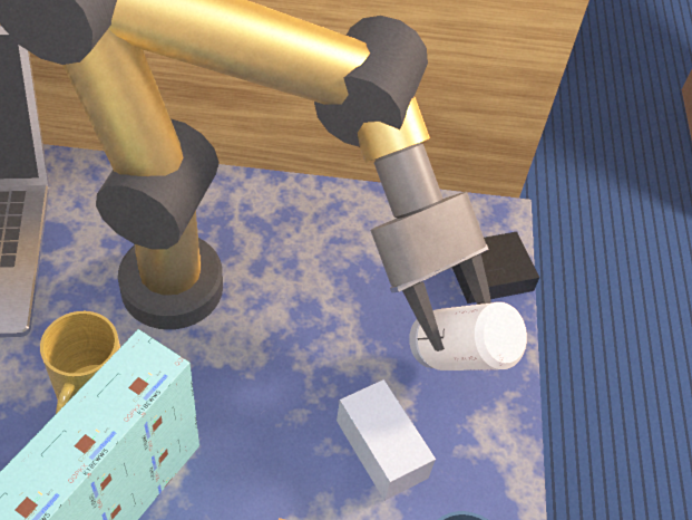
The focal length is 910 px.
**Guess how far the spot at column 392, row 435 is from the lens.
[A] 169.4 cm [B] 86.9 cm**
[B]

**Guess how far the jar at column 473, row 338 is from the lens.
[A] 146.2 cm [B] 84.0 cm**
[B]

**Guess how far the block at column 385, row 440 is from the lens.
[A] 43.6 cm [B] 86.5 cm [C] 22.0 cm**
[B]

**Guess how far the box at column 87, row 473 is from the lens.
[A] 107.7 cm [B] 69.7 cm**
[B]

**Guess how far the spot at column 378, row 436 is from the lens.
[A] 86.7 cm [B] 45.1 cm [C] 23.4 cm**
[A]

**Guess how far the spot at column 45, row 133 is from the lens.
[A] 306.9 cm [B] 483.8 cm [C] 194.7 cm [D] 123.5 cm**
[D]

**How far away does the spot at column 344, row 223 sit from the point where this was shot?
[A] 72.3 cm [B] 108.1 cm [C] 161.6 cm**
[B]

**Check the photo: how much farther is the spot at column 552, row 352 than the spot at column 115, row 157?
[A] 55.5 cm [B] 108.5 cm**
[B]

